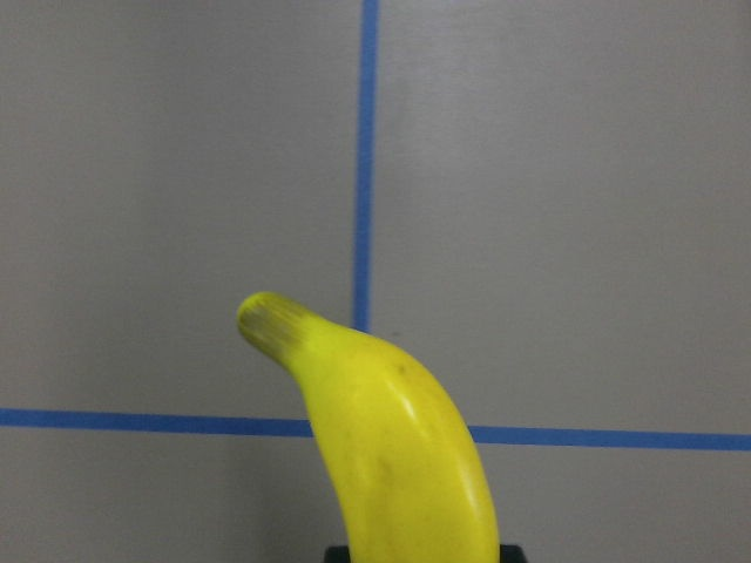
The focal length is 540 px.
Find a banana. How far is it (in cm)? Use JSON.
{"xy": [394, 442], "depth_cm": 12.8}
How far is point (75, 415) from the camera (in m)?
0.310
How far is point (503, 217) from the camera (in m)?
0.323
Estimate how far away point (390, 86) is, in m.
0.324
